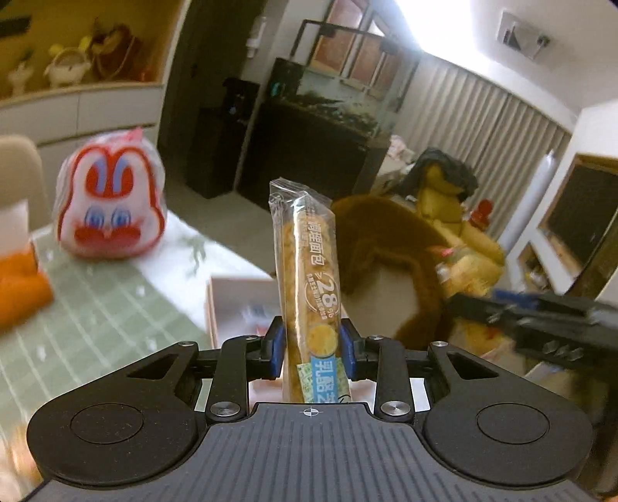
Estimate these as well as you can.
Query: If you measured from the camera, would the pink box at (239,305) or the spot at (457,384) be closer?
Result: The spot at (457,384)
Query: If you measured from the camera, would the green checked tablecloth at (96,320) or the spot at (550,186) be closer?
Result: The green checked tablecloth at (96,320)
Query: If you measured from the camera, would the spot at (501,120) or the spot at (142,185) be closer?
Result: The spot at (142,185)
Query: If you measured from the camera, would the spot at (307,50) or the spot at (173,258) be closer?
Result: The spot at (173,258)
Query: What's the depth of the spot at (441,31) in this frame (centimeters)?
Result: 297.6cm
